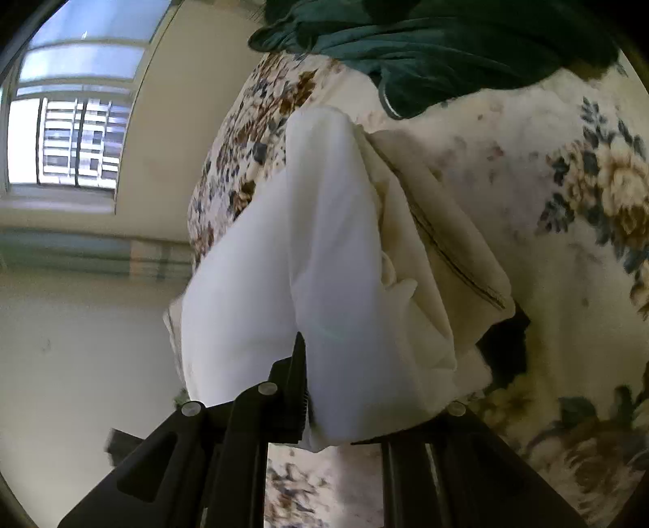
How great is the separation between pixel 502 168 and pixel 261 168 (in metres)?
0.386

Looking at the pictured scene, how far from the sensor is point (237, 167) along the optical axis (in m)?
0.515

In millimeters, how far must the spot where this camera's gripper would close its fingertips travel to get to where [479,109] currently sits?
232

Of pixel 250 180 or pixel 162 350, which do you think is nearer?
pixel 250 180

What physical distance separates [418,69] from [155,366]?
1.725 metres

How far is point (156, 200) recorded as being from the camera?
1032 millimetres

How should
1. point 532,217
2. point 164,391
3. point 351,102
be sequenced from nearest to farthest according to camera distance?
point 532,217
point 351,102
point 164,391

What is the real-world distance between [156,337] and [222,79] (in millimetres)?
1471

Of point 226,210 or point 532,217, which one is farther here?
point 226,210

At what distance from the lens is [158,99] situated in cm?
64.6

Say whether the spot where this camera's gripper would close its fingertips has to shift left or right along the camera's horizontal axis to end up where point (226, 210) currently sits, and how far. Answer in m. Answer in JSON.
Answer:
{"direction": "left", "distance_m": 0.228}

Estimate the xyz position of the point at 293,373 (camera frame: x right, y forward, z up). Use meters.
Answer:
(-0.011, 0.087, -0.036)

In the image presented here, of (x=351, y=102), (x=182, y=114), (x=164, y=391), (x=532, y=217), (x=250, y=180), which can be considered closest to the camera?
(x=532, y=217)

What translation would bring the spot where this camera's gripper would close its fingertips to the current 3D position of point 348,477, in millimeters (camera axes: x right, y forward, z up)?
(28, 84, -190)

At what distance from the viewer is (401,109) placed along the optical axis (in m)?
0.213

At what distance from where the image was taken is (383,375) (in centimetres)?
7.4

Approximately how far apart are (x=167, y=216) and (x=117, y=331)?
804 millimetres

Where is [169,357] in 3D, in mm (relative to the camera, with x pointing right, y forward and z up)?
(-970, 1302, -520)

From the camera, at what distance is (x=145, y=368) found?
1.170m

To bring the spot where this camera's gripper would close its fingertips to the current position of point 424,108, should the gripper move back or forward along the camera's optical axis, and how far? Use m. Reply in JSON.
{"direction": "forward", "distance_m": 0.067}

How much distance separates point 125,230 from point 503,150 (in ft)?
5.153

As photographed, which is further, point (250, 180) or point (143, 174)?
point (143, 174)

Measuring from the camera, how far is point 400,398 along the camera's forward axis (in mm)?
70

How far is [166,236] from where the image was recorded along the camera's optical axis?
1.240m

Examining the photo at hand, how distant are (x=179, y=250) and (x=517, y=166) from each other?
156.2 centimetres

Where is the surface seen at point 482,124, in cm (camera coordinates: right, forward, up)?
(13.8, 15.4, 13.0)

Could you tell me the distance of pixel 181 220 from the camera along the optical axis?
3.942 ft
